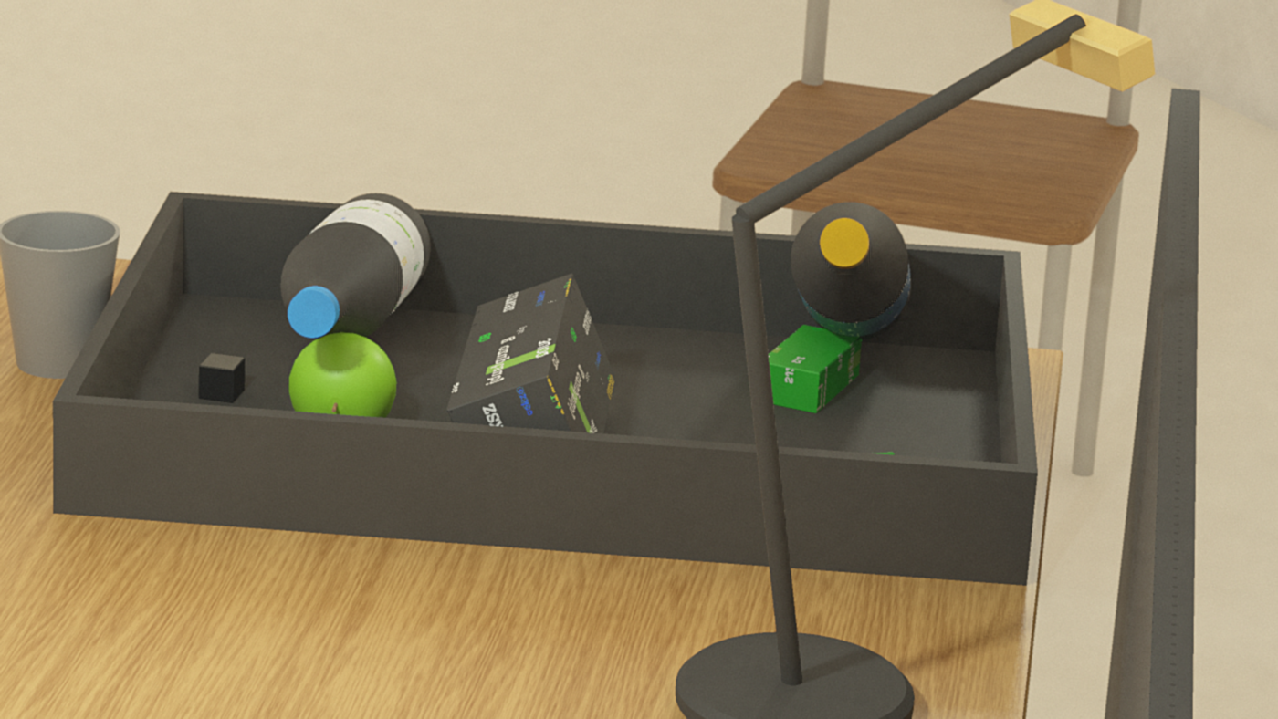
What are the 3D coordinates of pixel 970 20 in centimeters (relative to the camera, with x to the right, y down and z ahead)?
(57.6, -58.9, 669.5)

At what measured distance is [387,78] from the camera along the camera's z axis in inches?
244.48

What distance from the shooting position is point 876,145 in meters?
2.067

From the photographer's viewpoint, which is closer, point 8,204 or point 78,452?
point 78,452

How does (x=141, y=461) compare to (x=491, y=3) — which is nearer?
(x=141, y=461)

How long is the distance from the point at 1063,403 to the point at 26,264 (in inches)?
105.27

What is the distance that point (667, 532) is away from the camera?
2.354 meters

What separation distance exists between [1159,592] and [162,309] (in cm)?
98.3

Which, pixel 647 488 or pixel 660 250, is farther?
pixel 660 250

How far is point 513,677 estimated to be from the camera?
7.209ft

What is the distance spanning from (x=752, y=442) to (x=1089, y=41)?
507 mm

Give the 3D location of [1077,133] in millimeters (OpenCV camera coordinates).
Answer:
(524, -270, 4608)

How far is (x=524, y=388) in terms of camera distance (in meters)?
2.365

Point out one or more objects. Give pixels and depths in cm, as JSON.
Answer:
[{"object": "bottle", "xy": [852, 269], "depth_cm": 241.3}, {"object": "cup", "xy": [56, 285], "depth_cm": 254.9}]

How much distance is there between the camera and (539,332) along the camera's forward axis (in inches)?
96.25

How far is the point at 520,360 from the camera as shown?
2.407 metres

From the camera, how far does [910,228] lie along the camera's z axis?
5655mm

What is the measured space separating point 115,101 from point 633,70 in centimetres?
86.3
